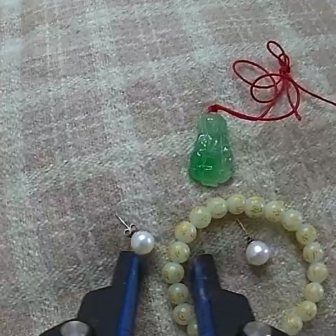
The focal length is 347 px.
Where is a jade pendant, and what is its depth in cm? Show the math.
Position in the image: (211, 153)
Edge pixels: (191, 150), (232, 150)
Size in pixels = 232 − 191 = 41 px
Real size ≈ 1.7 cm
Depth = focal length × real size ÷ size in pixels = 347 × 1.7 ÷ 41 = 14.4 cm
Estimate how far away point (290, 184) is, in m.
0.131
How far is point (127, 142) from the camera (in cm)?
13.6
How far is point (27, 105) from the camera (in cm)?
14.1
